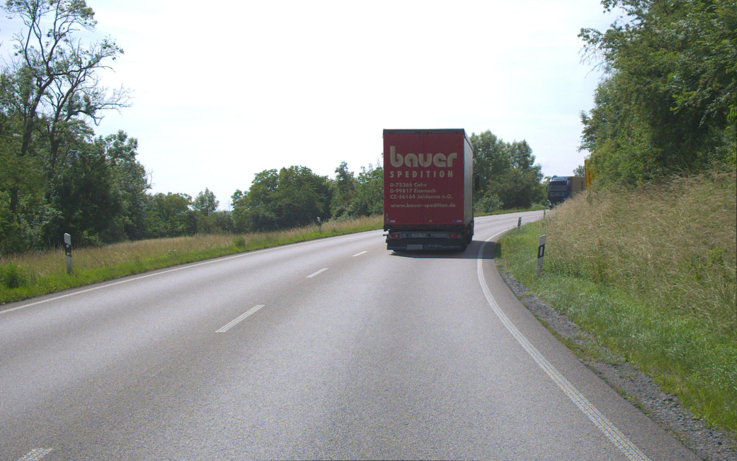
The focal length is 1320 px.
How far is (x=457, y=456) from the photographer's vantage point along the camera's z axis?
26.6 feet

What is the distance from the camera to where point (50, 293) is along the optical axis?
23.2 m

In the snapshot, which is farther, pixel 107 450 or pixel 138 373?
pixel 138 373

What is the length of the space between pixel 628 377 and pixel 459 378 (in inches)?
61.9

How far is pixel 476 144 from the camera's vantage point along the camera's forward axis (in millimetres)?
39923

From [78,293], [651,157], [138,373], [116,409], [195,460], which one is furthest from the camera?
[651,157]

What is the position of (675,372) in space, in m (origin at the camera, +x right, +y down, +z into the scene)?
(2.92, 1.37, 12.41)

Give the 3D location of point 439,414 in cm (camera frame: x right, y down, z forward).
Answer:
(54, 139, 978)

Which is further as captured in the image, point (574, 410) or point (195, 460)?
point (574, 410)

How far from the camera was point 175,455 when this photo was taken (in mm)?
8089

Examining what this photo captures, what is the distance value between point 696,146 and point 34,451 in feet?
95.7

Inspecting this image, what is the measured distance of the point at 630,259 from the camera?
1056 inches

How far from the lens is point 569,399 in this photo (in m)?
10.6

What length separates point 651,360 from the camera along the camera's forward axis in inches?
519

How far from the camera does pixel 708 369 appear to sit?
493 inches

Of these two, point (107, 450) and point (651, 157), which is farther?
point (651, 157)

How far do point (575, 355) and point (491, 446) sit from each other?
5324 mm

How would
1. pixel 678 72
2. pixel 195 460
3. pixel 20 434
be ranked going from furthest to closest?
1. pixel 678 72
2. pixel 20 434
3. pixel 195 460

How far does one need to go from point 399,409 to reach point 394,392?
84cm

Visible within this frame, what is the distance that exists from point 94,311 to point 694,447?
1207 cm

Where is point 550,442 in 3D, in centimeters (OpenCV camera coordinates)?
(119, 139, 847)

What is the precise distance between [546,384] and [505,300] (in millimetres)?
9799

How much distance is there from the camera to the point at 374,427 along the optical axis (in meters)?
9.14
